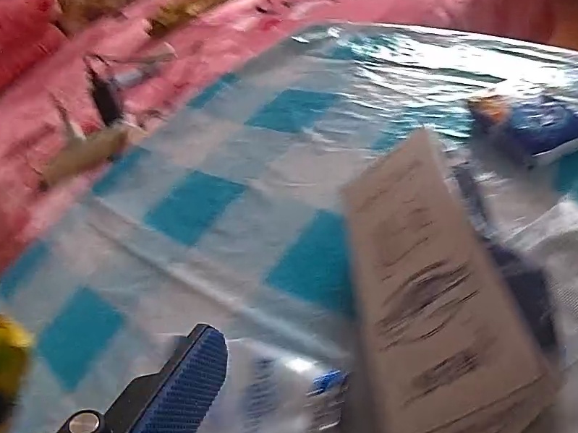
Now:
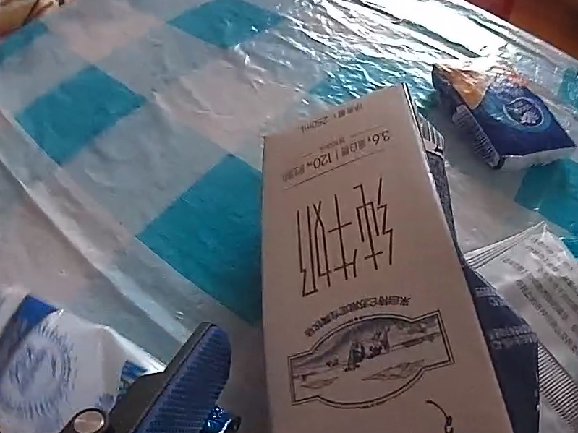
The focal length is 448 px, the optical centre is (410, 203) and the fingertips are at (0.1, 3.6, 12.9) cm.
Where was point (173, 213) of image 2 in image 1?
[287, 260]
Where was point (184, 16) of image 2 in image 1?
[257, 115]
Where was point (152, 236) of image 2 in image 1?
[274, 279]
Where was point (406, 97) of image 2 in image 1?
[430, 133]
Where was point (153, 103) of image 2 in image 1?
[252, 187]
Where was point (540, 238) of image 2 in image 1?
[556, 209]
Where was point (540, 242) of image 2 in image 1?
[556, 211]
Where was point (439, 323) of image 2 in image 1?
[469, 271]
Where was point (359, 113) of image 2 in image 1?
[405, 154]
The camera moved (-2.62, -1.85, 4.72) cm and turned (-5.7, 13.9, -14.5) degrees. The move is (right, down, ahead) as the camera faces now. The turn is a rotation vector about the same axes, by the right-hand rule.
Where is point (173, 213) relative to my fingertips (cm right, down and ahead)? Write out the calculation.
In image 1: (287, 260)
Lens distortion: significant, but it mostly cancels in the depth
Without the rotation = (287, 260) rotated by (5.7, -13.9, 14.5) degrees = (155, 169)
Disparity in y = 169 - 213 = -44 px
Pixels from centre = 169 - 203 = -34 px
Depth = (focal length · move down - pixels from centre · move ahead) / disparity = (448 · (-1.85) - (-34) · 4.72) / (-44) = (-828.8 - (-160.48)) / (-44) = -668.32 / (-44) = 15.2 cm
Right of the camera ≈ -8.9 cm
Down from the camera ≈ 0.4 cm
From the fingertips = (right, down, depth) - fingertips = (-8.9, 0.4, 15.2) - (0.1, 3.6, 12.9) = (-9.0, -3.2, 2.3) cm
If I closed now, would that point be between the fingertips? no
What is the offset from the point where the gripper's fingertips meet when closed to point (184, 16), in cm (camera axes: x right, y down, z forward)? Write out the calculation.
In image 1: (257, 115)
Lens distortion: too large to triangulate
Depth by eye ≈ 23.3 cm
Right of the camera ≈ -13.9 cm
Down from the camera ≈ -11.5 cm
From the fingertips = (right, down, depth) - fingertips = (-13.9, -11.5, 23.3) - (0.1, 3.6, 12.9) = (-14.0, -15.1, 10.4) cm
If I closed now, would that point be between the fingertips? no
